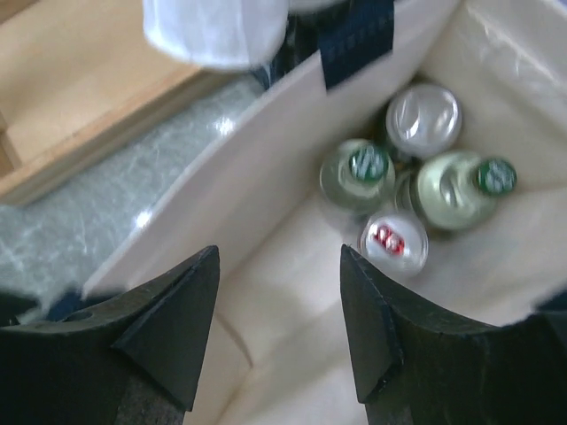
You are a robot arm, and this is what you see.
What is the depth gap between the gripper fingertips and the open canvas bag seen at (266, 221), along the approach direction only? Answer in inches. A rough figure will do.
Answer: 5
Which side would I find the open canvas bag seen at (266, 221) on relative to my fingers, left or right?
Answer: left
